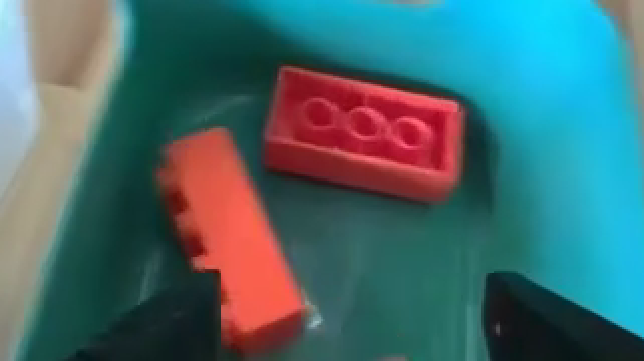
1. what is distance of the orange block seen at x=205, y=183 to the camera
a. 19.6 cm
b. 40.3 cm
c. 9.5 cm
a
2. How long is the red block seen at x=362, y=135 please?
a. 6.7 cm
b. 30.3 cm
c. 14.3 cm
a
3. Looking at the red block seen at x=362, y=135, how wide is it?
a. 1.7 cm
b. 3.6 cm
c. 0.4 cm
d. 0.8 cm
b
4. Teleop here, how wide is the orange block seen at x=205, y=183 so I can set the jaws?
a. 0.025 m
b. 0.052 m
a
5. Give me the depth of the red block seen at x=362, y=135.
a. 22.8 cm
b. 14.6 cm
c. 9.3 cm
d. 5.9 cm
a
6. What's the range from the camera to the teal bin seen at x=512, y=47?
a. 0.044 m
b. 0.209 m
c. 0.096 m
b
